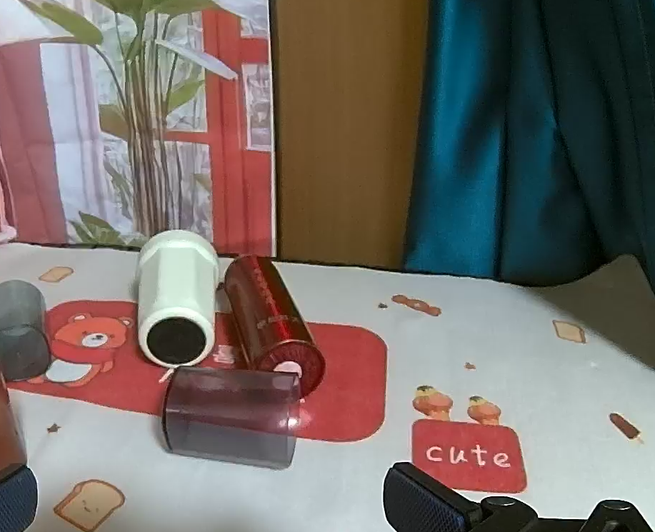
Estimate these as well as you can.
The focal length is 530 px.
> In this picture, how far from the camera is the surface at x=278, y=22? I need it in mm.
Roughly 781 mm
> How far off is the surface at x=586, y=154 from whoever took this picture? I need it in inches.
Roughly 21.0 in
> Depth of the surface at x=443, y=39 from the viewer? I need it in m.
Roughly 0.563 m
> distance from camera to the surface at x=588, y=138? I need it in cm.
Roughly 52.1 cm
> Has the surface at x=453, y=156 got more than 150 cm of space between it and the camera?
No
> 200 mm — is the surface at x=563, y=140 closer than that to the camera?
No
